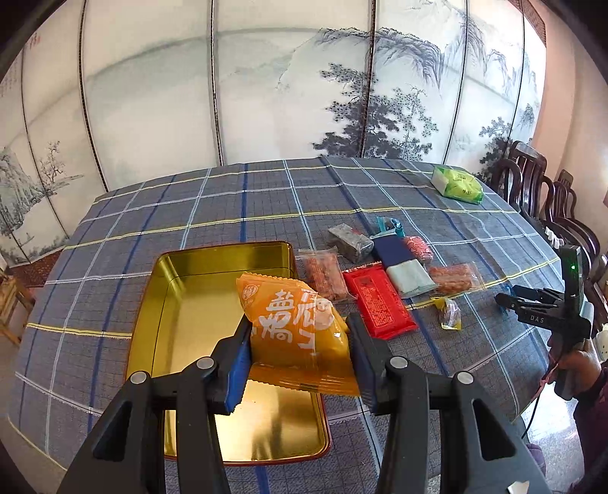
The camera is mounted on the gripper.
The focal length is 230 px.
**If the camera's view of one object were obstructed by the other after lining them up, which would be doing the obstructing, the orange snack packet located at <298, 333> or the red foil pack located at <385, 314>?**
the orange snack packet

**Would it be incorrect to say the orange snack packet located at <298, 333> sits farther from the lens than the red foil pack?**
yes

